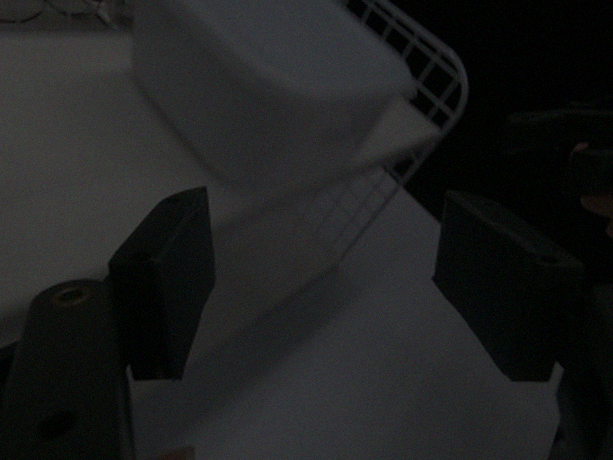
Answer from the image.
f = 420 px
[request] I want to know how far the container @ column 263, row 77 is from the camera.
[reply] Looks like 0.201 metres.
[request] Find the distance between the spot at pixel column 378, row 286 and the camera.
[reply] Estimated at 0.492 metres.
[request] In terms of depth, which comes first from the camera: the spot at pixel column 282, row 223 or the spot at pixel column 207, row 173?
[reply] The spot at pixel column 207, row 173 is closer to the camera.
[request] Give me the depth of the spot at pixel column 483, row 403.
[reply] Close to 0.449 metres.
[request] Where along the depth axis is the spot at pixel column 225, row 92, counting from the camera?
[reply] Somewhere near 0.223 metres.
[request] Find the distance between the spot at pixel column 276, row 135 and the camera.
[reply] 0.222 metres from the camera.
